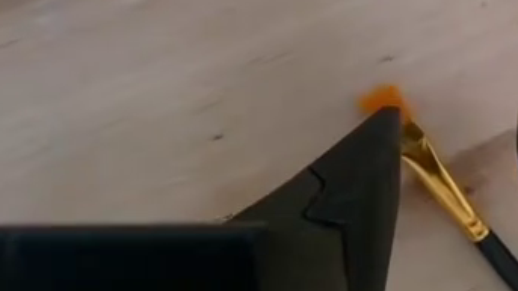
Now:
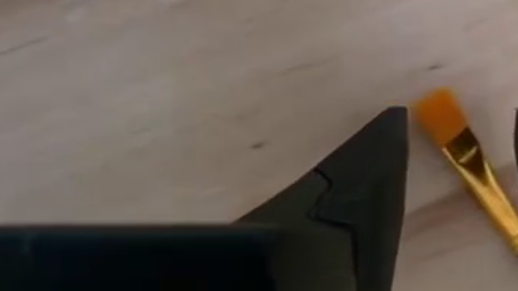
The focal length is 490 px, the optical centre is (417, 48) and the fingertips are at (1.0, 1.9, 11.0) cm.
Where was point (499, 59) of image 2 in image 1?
[451, 50]
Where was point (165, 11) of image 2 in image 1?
[128, 12]
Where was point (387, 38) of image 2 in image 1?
[341, 32]
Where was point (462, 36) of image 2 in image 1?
[415, 29]
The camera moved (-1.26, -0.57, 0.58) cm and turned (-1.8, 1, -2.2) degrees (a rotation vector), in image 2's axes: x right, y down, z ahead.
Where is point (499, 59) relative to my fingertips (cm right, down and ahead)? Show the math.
In image 1: (451, 50)
Lens distortion: small
With the camera's turn undone = (451, 50) rotated by (1.8, -1, 2.2) degrees = (443, 36)
Parallax in x = 443 - 499 = -56 px
Pixels from centre = 443 - 417 = 26 px
Depth = (focal length * move right - pixels from centre * move ahead) / parallax = (490 * (-1.26) - 26 * 0.58) / (-56) = (-617.4 - 15.08) / (-56) = -632.48 / (-56) = 11.3 cm
Right of the camera = (x - centre x) * depth / focal length = (499 - 417) * 11.3 / 490 = 1.9 cm
Down from the camera = (y - centre y) * depth / focal length = (59 - 48) * 11.3 / 490 = 0.3 cm
Offset = (right, down, depth) - fingertips = (1.9, 0.3, 11.3) - (1.0, 1.9, 11.0) = (0.9, -1.6, 0.3) cm
Is that point where the fingertips would close? maybe
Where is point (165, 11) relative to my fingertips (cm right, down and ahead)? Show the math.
In image 1: (128, 12)
Lens distortion: small
With the camera's turn undone = (128, 12) rotated by (1.8, -1, 2.2) degrees = (117, -15)
Parallax in x = 117 - 165 = -48 px
Pixels from centre = 117 - 417 = -300 px
Depth = (focal length * move right - pixels from centre * move ahead) / parallax = (490 * (-1.26) - (-300) * 0.58) / (-48) = (-617.4 - (-174)) / (-48) = -443.4 / (-48) = 9.2 cm
Right of the camera = (x - centre x) * depth / focal length = (165 - 417) * 9.2 / 490 = -4.7 cm
Down from the camera = (y - centre y) * depth / focal length = (11 - 48) * 9.2 / 490 = -0.7 cm
Offset = (right, down, depth) - fingertips = (-4.7, -0.7, 9.2) - (1.0, 1.9, 11.0) = (-5.7, -2.6, -1.8) cm
Is that point where the fingertips would close? no
